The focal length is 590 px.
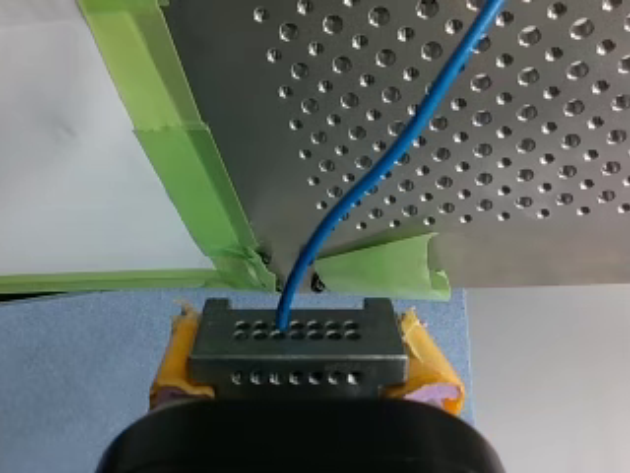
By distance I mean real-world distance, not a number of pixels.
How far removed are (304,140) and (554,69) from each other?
12.3cm

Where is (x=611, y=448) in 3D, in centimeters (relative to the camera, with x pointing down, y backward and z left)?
(26.2, -74.7, -36.6)

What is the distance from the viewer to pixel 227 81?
0.295 metres

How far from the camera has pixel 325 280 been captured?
1.319 ft

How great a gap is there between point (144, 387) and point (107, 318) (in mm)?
71

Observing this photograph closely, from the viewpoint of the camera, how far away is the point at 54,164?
359 millimetres

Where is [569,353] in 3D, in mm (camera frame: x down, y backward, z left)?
(143, -739, -311)

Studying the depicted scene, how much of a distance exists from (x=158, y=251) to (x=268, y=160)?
0.130m

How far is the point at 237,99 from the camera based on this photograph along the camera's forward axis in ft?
0.992

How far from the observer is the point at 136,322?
484 millimetres

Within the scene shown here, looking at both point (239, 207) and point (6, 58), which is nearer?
point (6, 58)

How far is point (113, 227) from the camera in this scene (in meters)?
0.400

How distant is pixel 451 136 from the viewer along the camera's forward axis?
1.000ft

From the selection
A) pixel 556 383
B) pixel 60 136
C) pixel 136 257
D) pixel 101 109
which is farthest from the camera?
pixel 556 383

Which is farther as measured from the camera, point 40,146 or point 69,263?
point 69,263

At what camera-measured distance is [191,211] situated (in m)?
0.375

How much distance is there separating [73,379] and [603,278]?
420 millimetres
